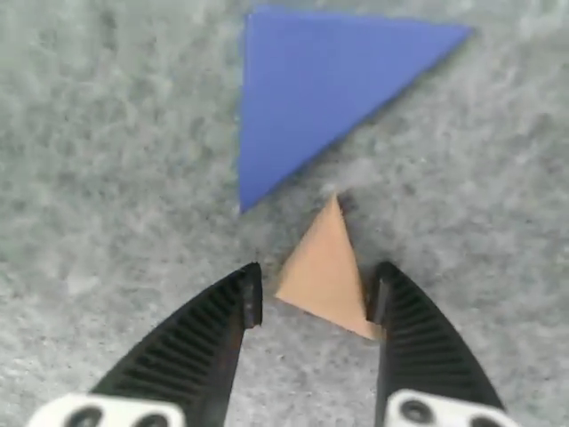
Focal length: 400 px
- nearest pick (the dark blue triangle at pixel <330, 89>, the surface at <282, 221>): the dark blue triangle at pixel <330, 89>
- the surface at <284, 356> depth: 5.4 inches
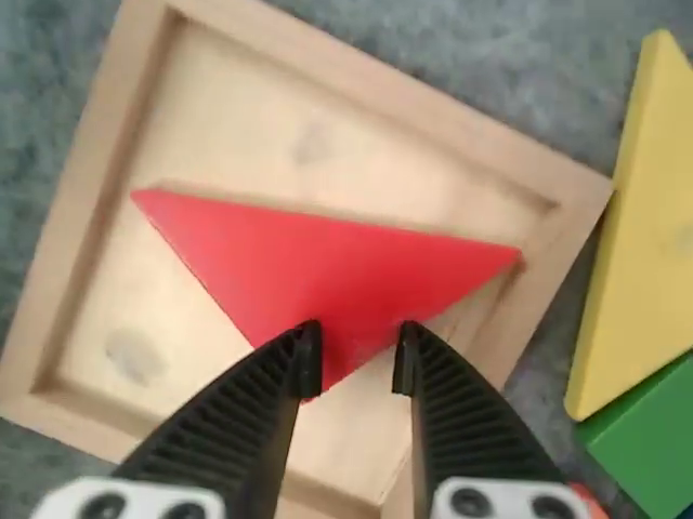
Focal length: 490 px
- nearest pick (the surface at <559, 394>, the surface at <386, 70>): the surface at <386, 70>
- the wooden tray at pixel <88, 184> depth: 4.7 inches
